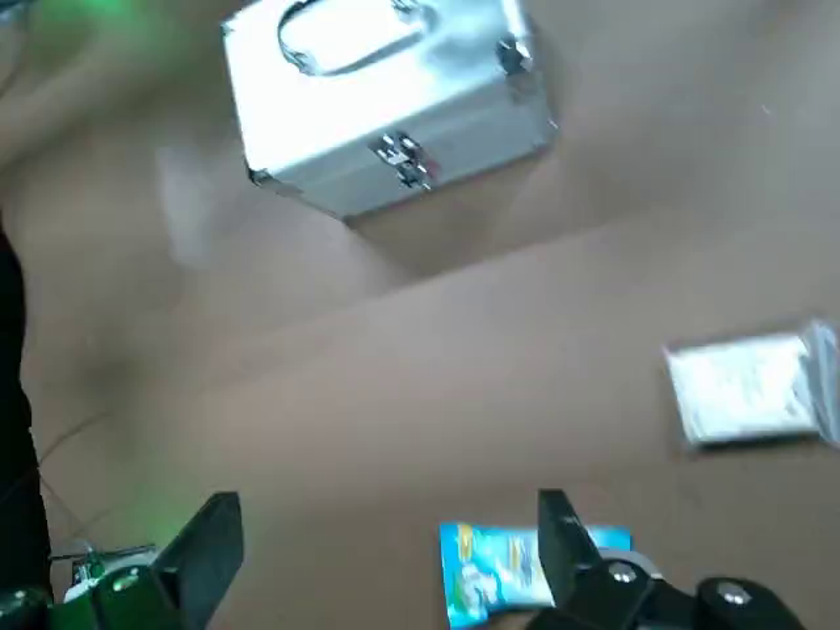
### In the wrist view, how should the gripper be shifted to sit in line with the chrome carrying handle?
left 86 mm and up 227 mm

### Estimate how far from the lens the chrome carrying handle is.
406 mm

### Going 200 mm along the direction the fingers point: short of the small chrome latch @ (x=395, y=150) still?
yes

